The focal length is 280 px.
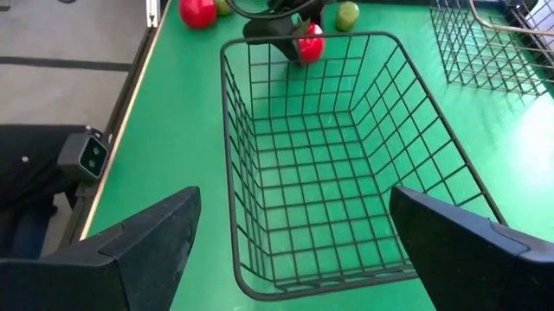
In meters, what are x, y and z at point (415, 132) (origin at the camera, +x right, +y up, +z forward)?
(0.213, 0.036, 0.431)

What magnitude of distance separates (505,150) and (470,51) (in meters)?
0.232

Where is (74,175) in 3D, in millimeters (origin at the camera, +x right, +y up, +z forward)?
(-244, -24, 335)

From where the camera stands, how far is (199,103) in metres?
0.447

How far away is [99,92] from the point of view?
1.616 m

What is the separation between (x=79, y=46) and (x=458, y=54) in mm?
2168

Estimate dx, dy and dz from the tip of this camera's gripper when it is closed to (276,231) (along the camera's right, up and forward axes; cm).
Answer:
(-1.1, -7.4, 23.4)

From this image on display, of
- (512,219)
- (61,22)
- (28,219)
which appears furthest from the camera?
(61,22)

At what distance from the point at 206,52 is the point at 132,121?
0.609ft

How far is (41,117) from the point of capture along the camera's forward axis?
1.500 m

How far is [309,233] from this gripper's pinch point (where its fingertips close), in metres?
0.248

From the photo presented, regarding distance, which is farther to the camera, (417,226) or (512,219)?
(512,219)

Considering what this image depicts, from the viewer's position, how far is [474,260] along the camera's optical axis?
6.9 cm

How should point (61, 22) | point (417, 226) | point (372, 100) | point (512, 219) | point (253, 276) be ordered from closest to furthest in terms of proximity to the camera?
point (417, 226) → point (253, 276) → point (512, 219) → point (372, 100) → point (61, 22)

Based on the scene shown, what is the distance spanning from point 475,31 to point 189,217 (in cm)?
71.2

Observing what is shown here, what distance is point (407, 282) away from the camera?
1.044 feet

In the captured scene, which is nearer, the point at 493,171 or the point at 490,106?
the point at 493,171

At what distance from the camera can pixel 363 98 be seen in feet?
1.523

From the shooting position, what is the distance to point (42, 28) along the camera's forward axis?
6.346 ft

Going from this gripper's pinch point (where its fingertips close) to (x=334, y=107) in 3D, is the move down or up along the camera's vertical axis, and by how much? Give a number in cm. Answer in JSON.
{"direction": "up", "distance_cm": 9.5}

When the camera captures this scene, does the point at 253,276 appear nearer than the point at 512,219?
Yes

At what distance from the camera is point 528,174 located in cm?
40.1

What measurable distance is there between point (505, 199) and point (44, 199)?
991 mm

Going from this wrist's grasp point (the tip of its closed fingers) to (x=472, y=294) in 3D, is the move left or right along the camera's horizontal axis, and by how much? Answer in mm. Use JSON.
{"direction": "right", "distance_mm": 39}

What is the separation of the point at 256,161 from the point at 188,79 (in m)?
0.202

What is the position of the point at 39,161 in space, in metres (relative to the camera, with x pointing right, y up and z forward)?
(-0.591, -0.013, 0.693)

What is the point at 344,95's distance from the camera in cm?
46.6
